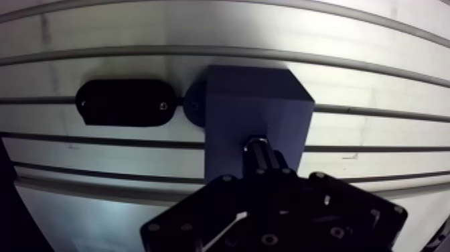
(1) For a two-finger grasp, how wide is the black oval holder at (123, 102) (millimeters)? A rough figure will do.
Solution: 45
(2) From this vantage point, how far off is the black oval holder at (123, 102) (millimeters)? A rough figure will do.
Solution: 227
